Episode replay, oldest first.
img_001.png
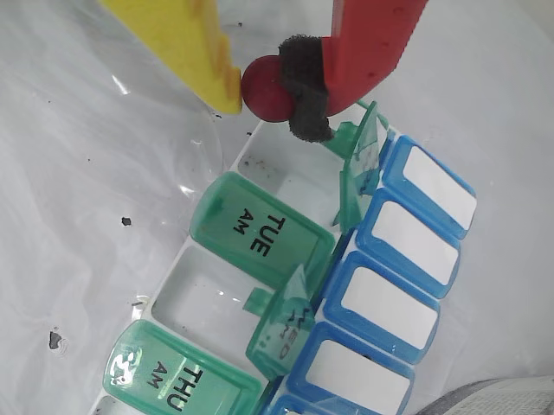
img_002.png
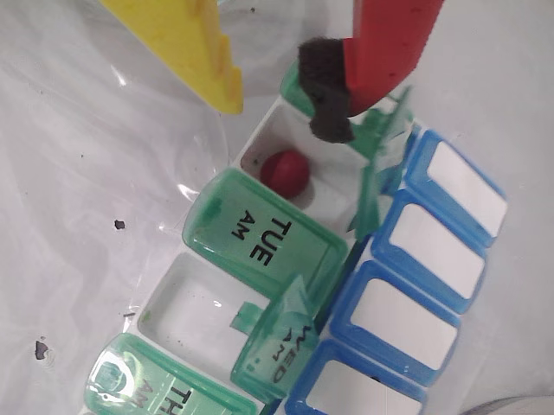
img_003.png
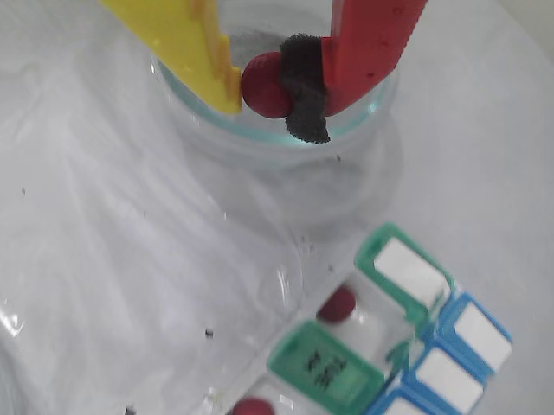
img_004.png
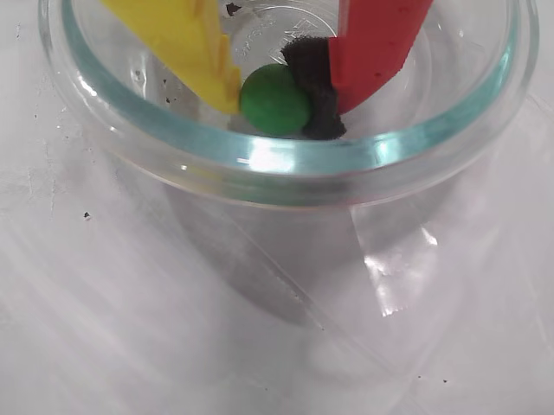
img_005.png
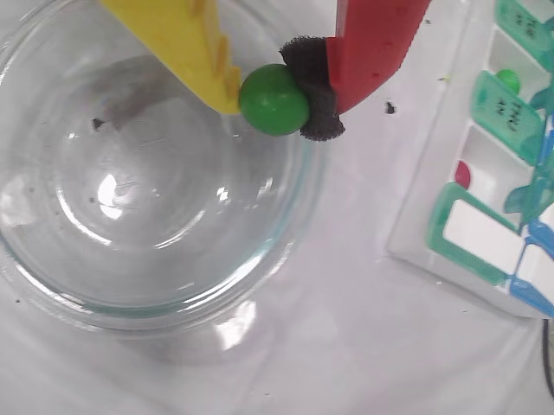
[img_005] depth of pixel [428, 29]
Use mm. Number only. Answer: 161
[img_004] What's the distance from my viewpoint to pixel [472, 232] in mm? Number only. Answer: 111
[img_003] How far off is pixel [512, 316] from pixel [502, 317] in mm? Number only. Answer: 6
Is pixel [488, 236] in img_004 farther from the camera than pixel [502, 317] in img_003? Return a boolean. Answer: false
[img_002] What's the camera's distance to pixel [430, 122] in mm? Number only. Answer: 141
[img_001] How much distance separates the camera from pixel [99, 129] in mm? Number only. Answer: 167
